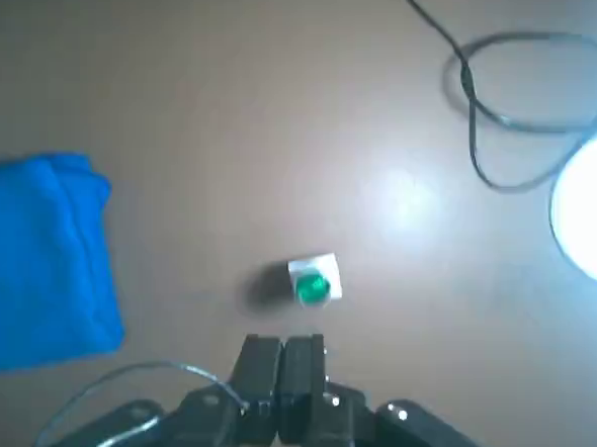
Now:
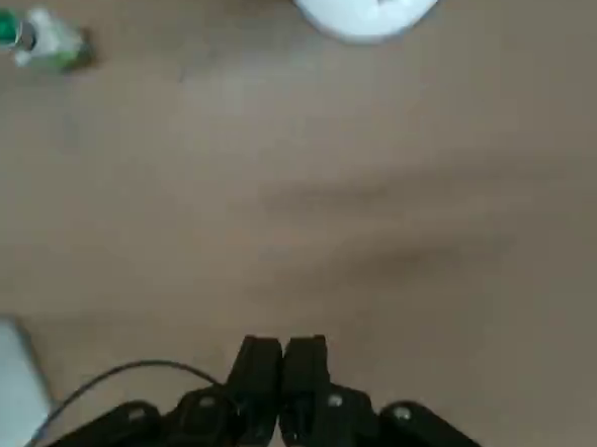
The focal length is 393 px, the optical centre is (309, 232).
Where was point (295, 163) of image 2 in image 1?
[539, 397]
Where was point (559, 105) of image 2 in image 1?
out of view
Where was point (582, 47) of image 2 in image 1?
out of view
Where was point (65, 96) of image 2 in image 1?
[299, 315]
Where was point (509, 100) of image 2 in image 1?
out of view
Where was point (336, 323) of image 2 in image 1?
out of view
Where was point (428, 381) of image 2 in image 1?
out of view
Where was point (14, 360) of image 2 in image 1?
out of view
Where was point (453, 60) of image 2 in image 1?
out of view
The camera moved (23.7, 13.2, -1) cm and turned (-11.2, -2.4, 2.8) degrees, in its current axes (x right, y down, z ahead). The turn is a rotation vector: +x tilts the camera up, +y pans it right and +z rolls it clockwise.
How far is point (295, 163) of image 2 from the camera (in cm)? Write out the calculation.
In image 1: (539, 397)
Lens distortion: small
Without the rotation = (539, 397) rotated by (11.2, 2.4, -2.8) degrees = (553, 304)
Disparity in x = 553 - 295 = 258 px
Pixels from centre = 553 - 309 = 244 px
Depth = (focal length * move right - pixels from centre * move ahead) / disparity = (393 * 23.7 - 244 * (-1)) / 258 = (9314.1 - (-244)) / 258 = 9558.1 / 258 = 37.0 cm
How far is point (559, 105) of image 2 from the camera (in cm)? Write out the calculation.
In image 1: out of view, so can't triangulate
Depth ~ 33.6 cm
